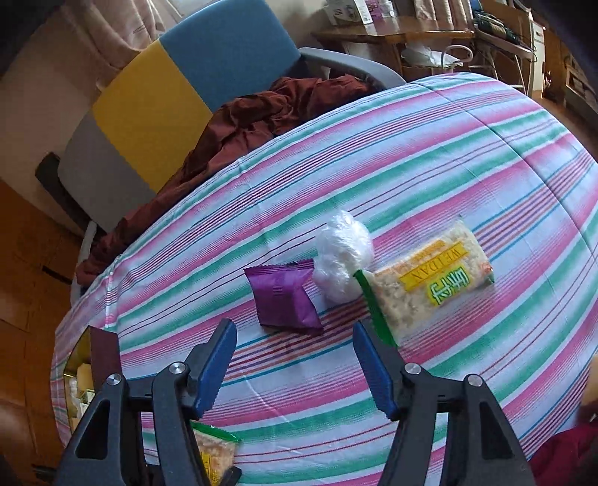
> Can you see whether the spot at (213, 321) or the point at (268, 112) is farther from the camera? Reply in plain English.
The point at (268, 112) is farther.
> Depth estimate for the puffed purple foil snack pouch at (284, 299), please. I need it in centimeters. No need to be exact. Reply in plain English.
16 cm from the camera.
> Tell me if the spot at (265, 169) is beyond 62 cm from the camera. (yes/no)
No.
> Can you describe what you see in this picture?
Snack packets, including a purple one and a clear one with a yellow label, lie with a crumpled white plastic bundle on a striped tablecloth, with an open box at the left and a blue, yellow and grey chair behind the table.
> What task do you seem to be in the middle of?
Probably picking up or sorting snack packets
